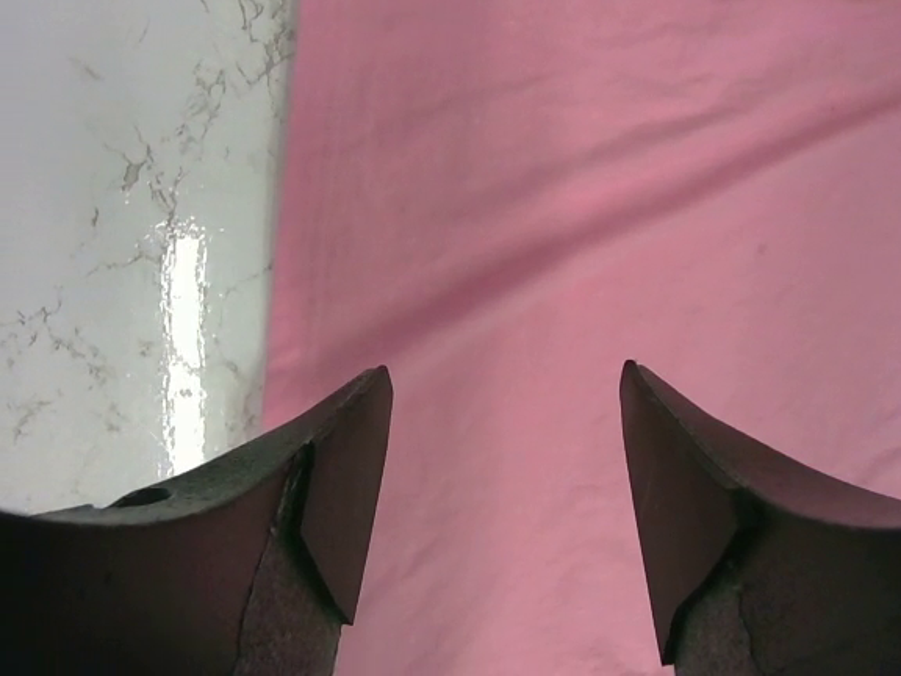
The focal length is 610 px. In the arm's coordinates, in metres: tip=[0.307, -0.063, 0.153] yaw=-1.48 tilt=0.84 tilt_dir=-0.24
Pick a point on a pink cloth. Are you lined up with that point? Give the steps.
Pink cloth: pixel (693, 151)
Spot straight below the gripper: (401, 314)
Offset right in the picture: about 0.157 m
Offset up in the picture: about 0.081 m
Picture right, in the arm's axes = (cos(yaw), sin(yaw)) = (cos(-1.48), sin(-1.48)) = (0.091, -0.996)
Picture up, in the arm's axes = (-sin(yaw), cos(yaw)) = (0.996, 0.091)
Move = offset right * picture right + offset up * picture up = 0.157 * (0.091, -0.996) + 0.081 * (0.996, 0.091) = (0.095, -0.149) m
Goal = tip + move = (0.307, -0.063) + (0.095, -0.149) = (0.402, -0.212) m
Distance to move = sqrt(0.095^2 + (-0.149)^2) = 0.177 m
Lined up (within 0.02 m)? 0.177 >= 0.02, so no
